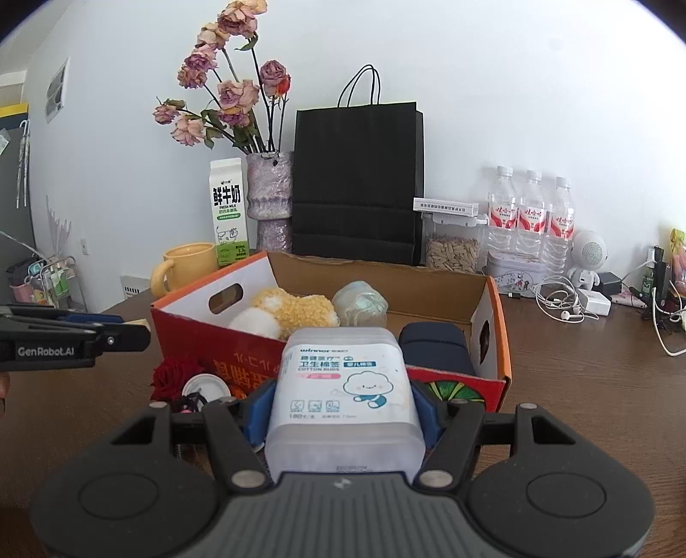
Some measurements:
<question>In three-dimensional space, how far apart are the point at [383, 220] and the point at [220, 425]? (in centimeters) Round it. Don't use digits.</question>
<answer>Fifty-three centimetres.</answer>
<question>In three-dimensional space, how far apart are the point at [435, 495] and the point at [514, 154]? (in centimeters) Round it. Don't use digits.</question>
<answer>Sixty-seven centimetres.</answer>
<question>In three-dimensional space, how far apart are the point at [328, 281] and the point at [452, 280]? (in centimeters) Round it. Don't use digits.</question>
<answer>Seventeen centimetres.</answer>
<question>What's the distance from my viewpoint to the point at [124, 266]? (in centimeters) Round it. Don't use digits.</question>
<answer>One hundred eleven centimetres.</answer>
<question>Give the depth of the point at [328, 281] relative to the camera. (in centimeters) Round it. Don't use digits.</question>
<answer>Forty-five centimetres.</answer>
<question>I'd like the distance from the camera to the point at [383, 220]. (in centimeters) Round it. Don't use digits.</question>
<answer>Fifty-six centimetres.</answer>
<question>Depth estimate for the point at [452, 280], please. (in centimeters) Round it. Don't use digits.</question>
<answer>Thirty-eight centimetres.</answer>
